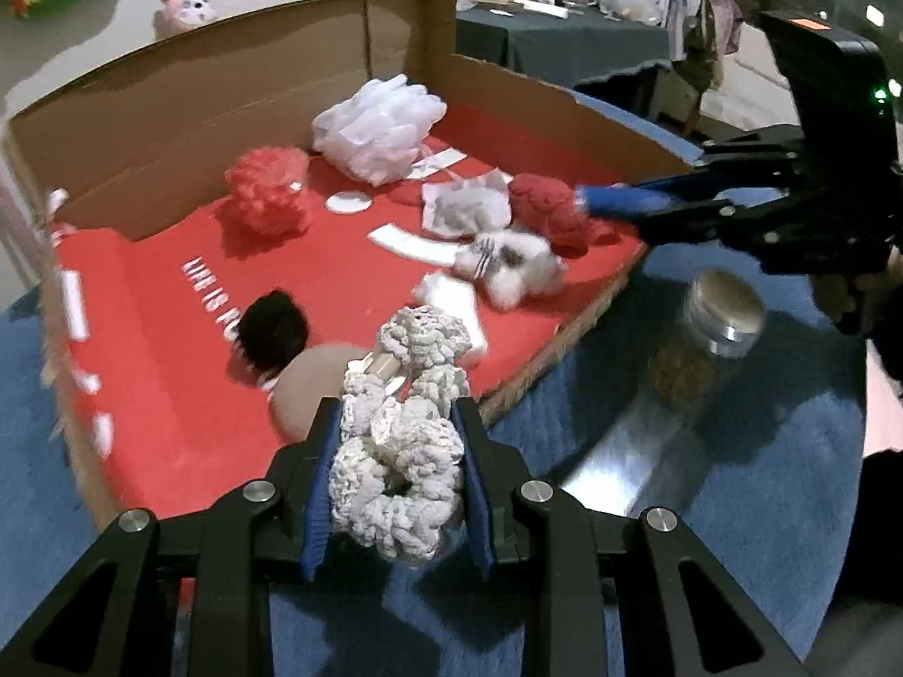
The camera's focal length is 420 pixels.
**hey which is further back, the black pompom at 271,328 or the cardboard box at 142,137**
the cardboard box

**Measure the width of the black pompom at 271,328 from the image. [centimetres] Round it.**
About 3 cm across.

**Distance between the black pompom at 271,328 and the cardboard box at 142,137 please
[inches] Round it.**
~7 in

